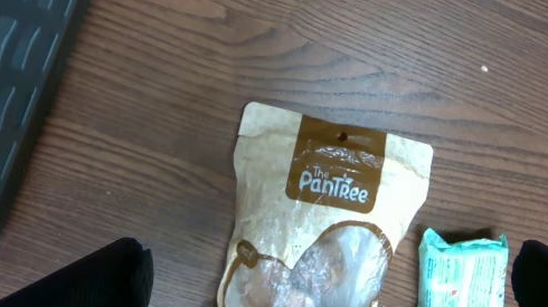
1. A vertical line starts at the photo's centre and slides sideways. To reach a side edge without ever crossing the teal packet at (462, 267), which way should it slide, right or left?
Left
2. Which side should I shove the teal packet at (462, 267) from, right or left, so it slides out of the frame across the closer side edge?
Left
